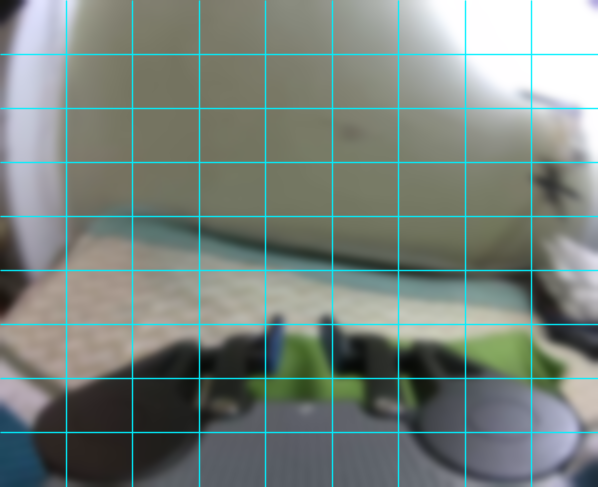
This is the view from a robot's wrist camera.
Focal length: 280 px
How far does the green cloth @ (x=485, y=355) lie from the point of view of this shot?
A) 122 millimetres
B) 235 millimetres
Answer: B) 235 millimetres
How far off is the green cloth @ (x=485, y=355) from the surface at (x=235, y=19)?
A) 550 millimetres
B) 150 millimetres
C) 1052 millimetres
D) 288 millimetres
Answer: A) 550 millimetres
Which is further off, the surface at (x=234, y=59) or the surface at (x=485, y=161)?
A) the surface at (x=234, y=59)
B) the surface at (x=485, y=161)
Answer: B) the surface at (x=485, y=161)
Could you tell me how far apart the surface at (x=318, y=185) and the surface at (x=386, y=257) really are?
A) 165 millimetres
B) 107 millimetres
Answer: A) 165 millimetres
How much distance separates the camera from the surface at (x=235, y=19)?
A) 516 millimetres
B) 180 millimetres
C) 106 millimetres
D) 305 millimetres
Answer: D) 305 millimetres
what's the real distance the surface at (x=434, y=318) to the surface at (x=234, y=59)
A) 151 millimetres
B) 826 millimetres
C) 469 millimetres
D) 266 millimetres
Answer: C) 469 millimetres
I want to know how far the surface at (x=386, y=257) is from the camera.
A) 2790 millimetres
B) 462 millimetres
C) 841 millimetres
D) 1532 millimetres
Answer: B) 462 millimetres
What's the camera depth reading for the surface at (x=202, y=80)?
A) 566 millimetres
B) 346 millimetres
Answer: B) 346 millimetres
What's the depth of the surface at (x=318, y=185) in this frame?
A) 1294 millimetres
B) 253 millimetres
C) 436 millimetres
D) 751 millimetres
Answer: C) 436 millimetres
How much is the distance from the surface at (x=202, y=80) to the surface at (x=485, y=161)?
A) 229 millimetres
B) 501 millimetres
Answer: B) 501 millimetres
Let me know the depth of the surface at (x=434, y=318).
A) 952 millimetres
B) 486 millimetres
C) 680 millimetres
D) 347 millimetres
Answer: D) 347 millimetres
